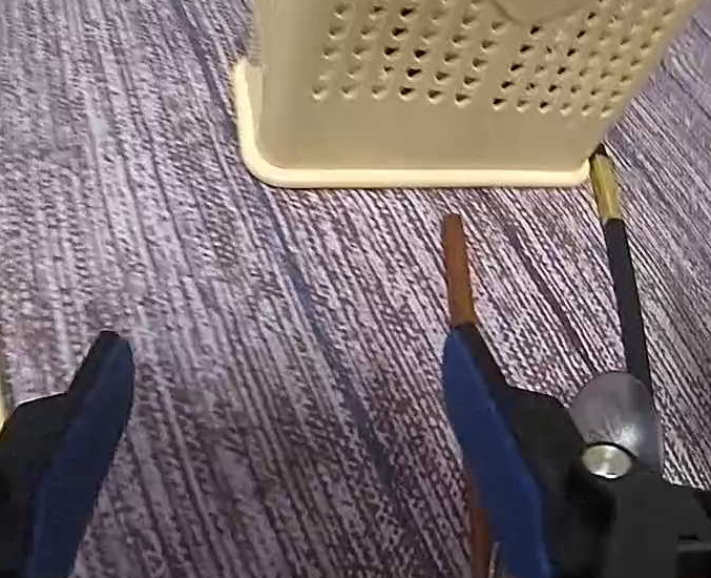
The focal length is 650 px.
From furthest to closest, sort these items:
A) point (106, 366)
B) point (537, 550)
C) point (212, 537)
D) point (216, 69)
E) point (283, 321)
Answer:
1. point (216, 69)
2. point (283, 321)
3. point (212, 537)
4. point (106, 366)
5. point (537, 550)

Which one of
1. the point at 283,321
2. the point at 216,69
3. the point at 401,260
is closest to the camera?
the point at 283,321

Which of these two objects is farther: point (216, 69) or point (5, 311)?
point (216, 69)

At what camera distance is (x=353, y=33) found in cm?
15.4

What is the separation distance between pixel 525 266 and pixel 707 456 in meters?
0.09

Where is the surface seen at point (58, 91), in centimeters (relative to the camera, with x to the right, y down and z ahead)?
(-10.1, -6.5, 19.6)

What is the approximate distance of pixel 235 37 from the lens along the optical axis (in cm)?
23.1

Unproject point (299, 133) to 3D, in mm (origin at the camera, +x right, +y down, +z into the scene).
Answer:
(-16, -45, 184)

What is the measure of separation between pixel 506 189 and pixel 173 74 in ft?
0.41

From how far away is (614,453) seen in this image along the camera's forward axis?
8.1cm

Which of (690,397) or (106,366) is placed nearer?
(106,366)

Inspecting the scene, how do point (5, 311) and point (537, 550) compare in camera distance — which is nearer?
point (537, 550)

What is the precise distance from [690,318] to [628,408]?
0.07 m

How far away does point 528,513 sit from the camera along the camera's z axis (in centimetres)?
7.7

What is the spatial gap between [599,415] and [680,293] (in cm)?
7.6

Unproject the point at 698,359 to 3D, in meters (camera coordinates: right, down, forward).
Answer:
(0.120, 0.029, 0.202)

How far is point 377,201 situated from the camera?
0.20 m

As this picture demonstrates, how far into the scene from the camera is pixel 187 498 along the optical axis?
142 mm

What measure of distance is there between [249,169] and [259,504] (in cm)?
10.3

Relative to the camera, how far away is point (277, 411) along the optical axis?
160 millimetres

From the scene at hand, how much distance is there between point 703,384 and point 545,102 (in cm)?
11.0

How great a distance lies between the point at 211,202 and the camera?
18.8 cm

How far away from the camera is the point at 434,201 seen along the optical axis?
0.21 meters
